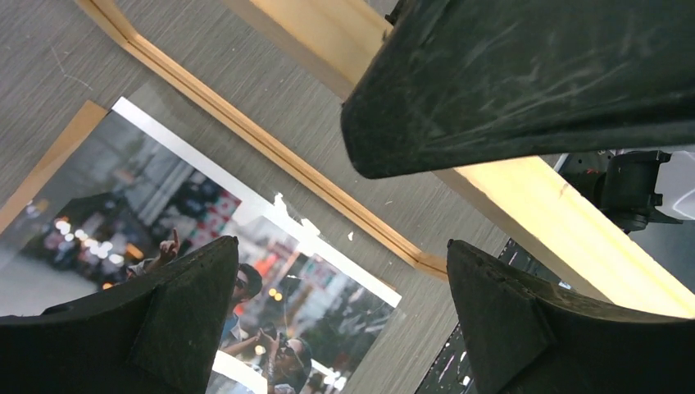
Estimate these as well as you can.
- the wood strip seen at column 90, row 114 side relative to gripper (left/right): left
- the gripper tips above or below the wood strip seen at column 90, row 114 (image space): below
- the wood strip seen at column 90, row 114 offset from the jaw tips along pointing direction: 22.1 cm
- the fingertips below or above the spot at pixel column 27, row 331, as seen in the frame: above
